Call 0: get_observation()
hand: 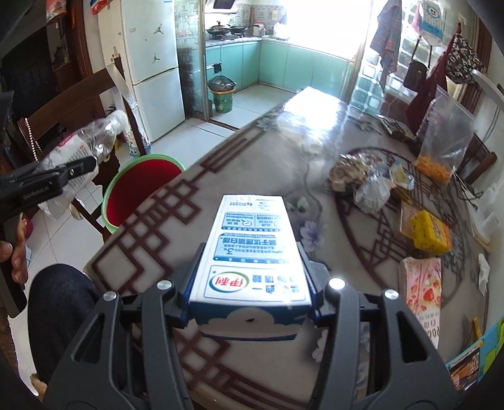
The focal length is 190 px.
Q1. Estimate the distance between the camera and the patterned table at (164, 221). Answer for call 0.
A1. The patterned table at (164, 221) has a depth from the camera of 27.7cm.

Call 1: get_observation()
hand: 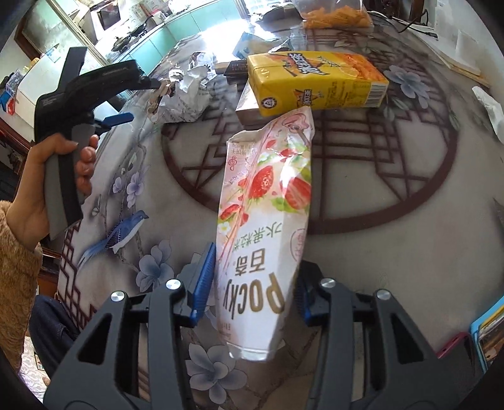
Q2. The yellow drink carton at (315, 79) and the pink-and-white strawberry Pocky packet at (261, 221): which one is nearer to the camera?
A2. From the camera's viewpoint, the closer of the yellow drink carton at (315, 79) and the pink-and-white strawberry Pocky packet at (261, 221) is the pink-and-white strawberry Pocky packet.

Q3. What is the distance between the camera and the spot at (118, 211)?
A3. From the lens, the spot at (118, 211) is about 22.1cm away.

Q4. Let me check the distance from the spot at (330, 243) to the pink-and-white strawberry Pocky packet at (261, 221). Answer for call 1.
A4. distance from the spot at (330, 243) to the pink-and-white strawberry Pocky packet at (261, 221) is roughly 6.8cm

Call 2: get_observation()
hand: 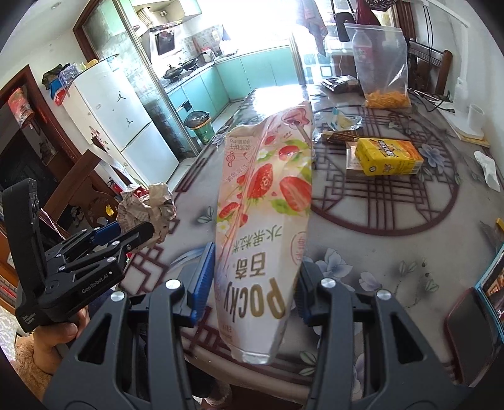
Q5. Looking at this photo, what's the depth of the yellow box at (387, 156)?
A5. From the viewpoint of this photo, the yellow box at (387, 156) is 24.6cm away.

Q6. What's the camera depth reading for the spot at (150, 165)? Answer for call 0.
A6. The camera sees the spot at (150, 165) at a depth of 47.9cm.

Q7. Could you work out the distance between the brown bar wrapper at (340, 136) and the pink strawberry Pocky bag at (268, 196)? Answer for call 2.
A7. The vector from the brown bar wrapper at (340, 136) to the pink strawberry Pocky bag at (268, 196) has a length of 33.3cm.

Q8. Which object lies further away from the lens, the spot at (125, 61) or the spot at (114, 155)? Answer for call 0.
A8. Depth comparison of the spot at (125, 61) and the spot at (114, 155): the farther is the spot at (125, 61).

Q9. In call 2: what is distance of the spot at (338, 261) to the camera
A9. The camera sees the spot at (338, 261) at a depth of 23.5cm.

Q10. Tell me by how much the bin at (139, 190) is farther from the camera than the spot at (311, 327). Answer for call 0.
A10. The front-to-back separation from the spot at (311, 327) back to the bin at (139, 190) is 30.8cm.

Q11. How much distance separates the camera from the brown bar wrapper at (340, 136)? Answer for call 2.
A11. From where the picture was taken, the brown bar wrapper at (340, 136) is about 35.3cm away.

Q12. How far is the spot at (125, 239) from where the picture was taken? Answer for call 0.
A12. The camera is separated from the spot at (125, 239) by 24.8cm.

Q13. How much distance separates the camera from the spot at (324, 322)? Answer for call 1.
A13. The spot at (324, 322) has a depth from the camera of 6.0cm.

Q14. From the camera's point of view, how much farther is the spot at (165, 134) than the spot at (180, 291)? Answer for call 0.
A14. Along the optical axis, the spot at (165, 134) is offset behind the spot at (180, 291) by 161.3cm.

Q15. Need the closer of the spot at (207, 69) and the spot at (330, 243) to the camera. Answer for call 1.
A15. Looking at the spot at (207, 69) and the spot at (330, 243), the camera sits closer to the spot at (330, 243).

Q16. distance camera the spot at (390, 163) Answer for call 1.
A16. The camera sees the spot at (390, 163) at a depth of 13.5cm.

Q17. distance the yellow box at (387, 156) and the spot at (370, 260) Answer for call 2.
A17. In the real scene, the yellow box at (387, 156) and the spot at (370, 260) are separated by 16.2cm, point to point.

